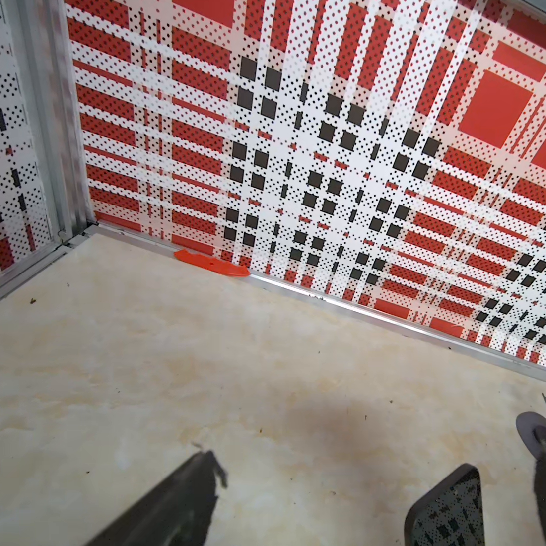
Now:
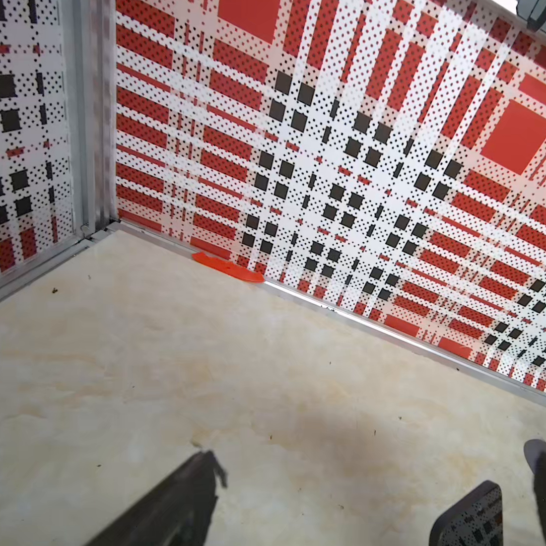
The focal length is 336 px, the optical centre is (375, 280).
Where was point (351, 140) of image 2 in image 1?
[324, 124]
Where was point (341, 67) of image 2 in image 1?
[307, 48]
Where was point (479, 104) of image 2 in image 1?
[453, 78]
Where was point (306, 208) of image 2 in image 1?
[284, 197]
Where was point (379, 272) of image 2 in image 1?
[365, 257]
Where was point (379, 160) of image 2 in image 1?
[355, 142]
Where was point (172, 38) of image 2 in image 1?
[127, 29]
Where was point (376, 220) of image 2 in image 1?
[357, 205]
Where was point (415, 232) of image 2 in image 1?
[397, 214]
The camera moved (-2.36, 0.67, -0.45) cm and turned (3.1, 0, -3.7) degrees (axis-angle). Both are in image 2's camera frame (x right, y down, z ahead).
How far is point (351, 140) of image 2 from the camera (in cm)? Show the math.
In image 1: (324, 124)
Lens distortion: small, but non-square pixels can throw off triangulation
Depth ≈ 46.9 cm
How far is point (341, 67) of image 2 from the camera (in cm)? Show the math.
In image 1: (307, 48)
Lens distortion: small, but non-square pixels can throw off triangulation
Depth ≈ 42.2 cm
